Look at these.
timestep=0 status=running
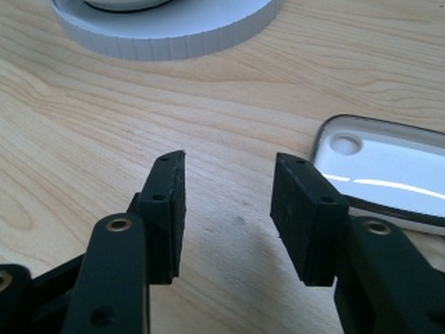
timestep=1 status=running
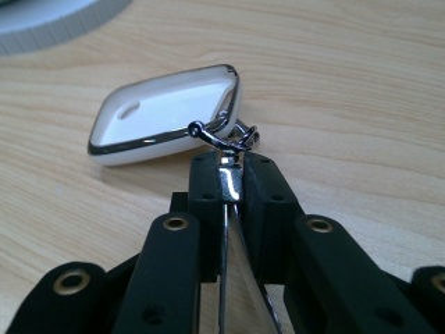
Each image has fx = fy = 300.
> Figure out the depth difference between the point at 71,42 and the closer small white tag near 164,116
Around 5.5cm deeper.
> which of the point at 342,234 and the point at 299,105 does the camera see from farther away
The point at 299,105, it's more distant.
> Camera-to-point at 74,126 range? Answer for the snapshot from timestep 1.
About 15.1cm from the camera.
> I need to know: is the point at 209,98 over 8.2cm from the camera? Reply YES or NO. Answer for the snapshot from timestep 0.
YES
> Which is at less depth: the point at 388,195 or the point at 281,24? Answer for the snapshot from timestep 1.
The nearer one is the point at 388,195.
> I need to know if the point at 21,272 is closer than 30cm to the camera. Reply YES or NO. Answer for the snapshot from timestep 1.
YES
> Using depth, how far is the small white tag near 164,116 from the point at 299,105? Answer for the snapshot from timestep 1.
Roughly 7.1cm.
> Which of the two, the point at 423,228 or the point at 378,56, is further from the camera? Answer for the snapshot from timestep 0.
That's the point at 378,56.
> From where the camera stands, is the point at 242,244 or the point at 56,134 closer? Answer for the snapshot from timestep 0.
The point at 242,244 is nearer.
